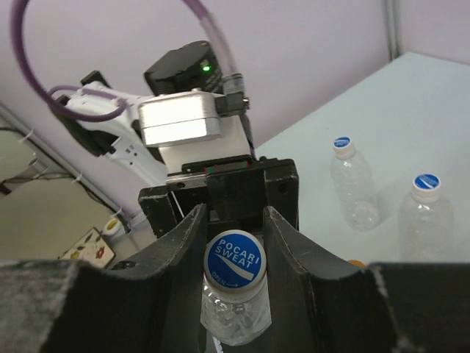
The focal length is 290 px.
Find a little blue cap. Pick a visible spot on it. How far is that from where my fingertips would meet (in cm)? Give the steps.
Where the fingertips would meet: pixel (235, 210), depth ≈ 14.9 cm
Little blue cap: pixel (236, 255), depth ≈ 12.8 cm
Ahead = object depth - fingertip depth = 12.8 - 14.9 = -2.1 cm
Right of the fingertips ≈ 0.0 cm
Down from the fingertips ≈ 1.8 cm
Straight-line distance = sqrt(ahead^2 + right^2 + down^2) = sqrt((-2.1)^2 + 0.0^2 + 1.8^2) = 2.8 cm
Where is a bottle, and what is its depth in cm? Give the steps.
Location: (351, 174)
Opposite edges: (335, 189), (372, 178)
Size in the image = sqrt((372 - 335)^2 + (189 - 178)^2) = 39 px
Physical size ≈ 6.2 cm
Distance = focal length * physical size / size in the image = 290 * 6.2 / 39 = 46.1 cm
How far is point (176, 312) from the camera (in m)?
0.076
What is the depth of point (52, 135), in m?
0.716
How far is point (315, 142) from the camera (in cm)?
78.3
